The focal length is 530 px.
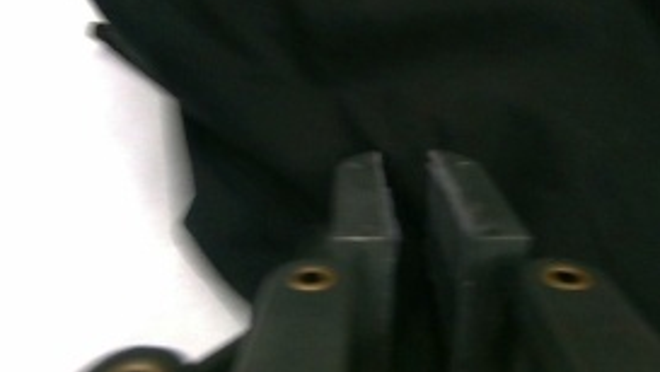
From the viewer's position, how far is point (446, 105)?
0.137 meters

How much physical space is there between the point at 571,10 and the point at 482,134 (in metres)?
0.057

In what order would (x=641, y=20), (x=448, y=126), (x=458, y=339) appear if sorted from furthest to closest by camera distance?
(x=641, y=20), (x=448, y=126), (x=458, y=339)

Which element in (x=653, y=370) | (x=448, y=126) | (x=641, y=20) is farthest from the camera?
(x=641, y=20)

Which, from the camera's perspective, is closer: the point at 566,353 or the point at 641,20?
the point at 566,353

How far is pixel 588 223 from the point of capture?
0.122 meters

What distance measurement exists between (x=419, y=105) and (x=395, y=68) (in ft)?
0.044

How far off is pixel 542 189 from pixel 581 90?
0.123 feet

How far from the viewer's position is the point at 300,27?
5.66 inches

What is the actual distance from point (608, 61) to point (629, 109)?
18 millimetres

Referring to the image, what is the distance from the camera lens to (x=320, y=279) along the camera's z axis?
73 mm

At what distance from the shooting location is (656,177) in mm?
129

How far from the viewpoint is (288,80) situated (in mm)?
135

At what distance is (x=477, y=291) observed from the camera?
0.252 ft

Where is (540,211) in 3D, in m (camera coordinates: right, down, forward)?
(0.051, 0.006, 0.124)

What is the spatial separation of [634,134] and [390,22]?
73 mm

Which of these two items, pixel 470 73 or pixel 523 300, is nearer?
pixel 523 300

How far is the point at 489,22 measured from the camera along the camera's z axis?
14.9 centimetres

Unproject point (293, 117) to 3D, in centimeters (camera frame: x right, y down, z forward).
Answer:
(-0.9, -1.7, 12.9)

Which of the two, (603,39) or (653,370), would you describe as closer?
(653,370)

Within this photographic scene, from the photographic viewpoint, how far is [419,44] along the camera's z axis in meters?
0.145

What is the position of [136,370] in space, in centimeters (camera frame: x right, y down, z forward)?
(-2.0, 2.0, 5.8)
